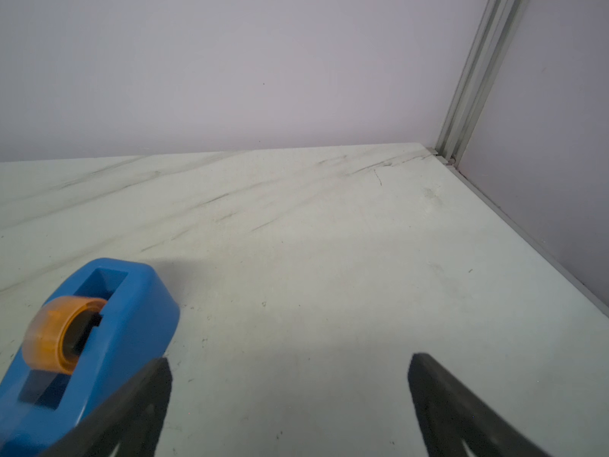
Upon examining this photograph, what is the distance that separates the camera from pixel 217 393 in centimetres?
15.4

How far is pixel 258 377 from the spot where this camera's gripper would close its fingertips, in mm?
80

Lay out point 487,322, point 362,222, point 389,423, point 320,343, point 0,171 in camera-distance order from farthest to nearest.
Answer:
point 0,171 → point 362,222 → point 487,322 → point 320,343 → point 389,423

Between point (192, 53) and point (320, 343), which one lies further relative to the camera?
point (192, 53)

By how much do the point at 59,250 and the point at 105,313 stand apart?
14.3cm

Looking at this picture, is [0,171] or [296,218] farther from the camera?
[0,171]

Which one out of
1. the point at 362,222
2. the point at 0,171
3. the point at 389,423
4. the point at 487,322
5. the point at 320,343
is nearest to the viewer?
the point at 389,423

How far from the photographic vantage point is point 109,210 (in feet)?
0.886

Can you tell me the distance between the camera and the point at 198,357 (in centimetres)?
16.8

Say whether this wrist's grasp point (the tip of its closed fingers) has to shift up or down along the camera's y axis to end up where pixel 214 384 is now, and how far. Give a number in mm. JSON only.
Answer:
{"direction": "down", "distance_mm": 41}

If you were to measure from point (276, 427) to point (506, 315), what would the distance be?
184 millimetres

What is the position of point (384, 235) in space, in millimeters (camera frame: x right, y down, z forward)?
(79, 7, 262)

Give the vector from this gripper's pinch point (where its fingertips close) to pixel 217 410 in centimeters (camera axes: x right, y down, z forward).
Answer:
(-4.5, 5.0, 5.2)

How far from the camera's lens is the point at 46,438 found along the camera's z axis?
10.7 cm

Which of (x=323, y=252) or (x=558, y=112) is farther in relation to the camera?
(x=558, y=112)

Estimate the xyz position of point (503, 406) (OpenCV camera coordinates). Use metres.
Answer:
(0.117, 0.098, 0.161)

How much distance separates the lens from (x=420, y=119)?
432 mm

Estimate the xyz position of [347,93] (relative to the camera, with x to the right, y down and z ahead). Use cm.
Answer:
(6.4, -19.0, 38.9)

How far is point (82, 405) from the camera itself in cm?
11.6

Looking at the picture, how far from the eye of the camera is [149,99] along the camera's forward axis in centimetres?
34.4

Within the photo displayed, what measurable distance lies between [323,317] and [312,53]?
32.6cm

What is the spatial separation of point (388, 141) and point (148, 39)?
0.377m

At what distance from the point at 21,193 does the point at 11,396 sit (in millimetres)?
285

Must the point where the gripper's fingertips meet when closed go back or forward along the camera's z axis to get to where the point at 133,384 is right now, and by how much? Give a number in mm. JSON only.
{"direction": "back", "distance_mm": 21}

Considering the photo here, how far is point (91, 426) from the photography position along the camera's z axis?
6.1 centimetres

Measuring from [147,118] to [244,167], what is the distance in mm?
163

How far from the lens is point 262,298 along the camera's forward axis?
0.203 meters
